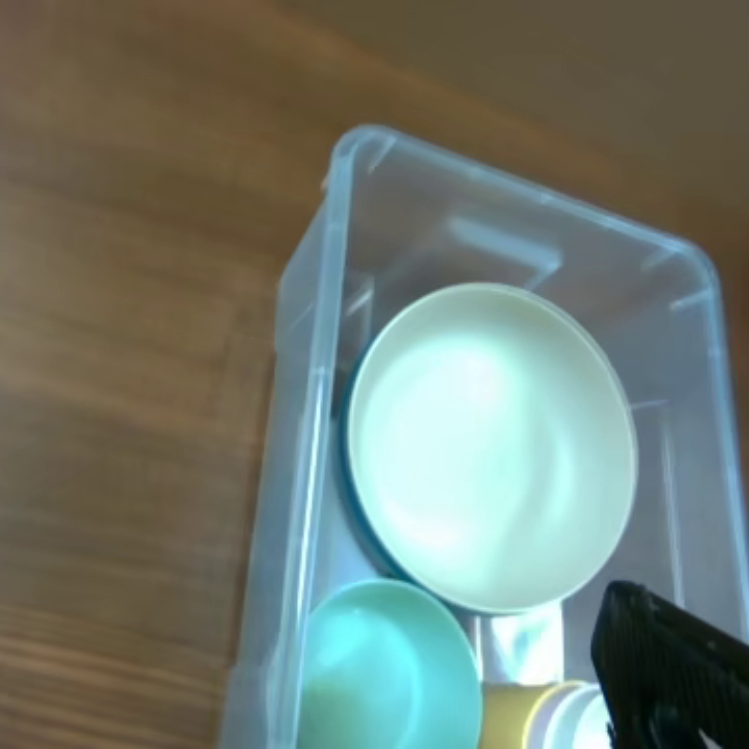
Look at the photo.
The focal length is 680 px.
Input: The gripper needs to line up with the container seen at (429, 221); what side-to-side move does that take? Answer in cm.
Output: right by 9.7 cm
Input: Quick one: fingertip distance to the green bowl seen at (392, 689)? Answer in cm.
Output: around 34.5 cm
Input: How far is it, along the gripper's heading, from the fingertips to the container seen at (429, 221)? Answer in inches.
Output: around 14.2 in
